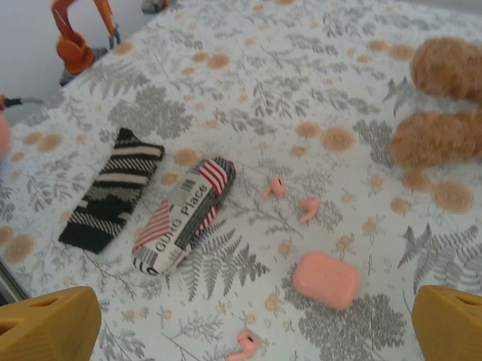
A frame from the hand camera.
From the fingertips, the nearer of the closed pink case located at 325,279 and the black-and-white striped pouch located at 113,191 is the closed pink case.
Measured from the fingertips, the red-striped roll located at 184,216 is 10.3 inches away.
